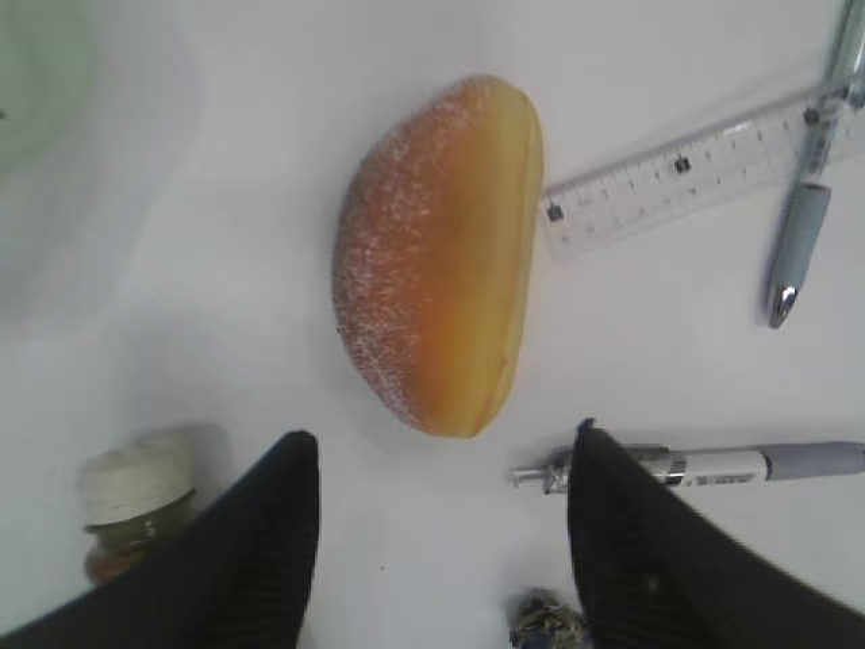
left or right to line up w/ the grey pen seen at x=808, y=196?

right

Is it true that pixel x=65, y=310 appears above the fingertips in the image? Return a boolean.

true

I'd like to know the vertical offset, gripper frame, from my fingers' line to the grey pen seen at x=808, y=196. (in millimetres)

20 up

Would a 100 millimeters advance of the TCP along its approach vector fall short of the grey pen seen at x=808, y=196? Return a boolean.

true

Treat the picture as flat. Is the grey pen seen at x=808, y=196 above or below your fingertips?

above

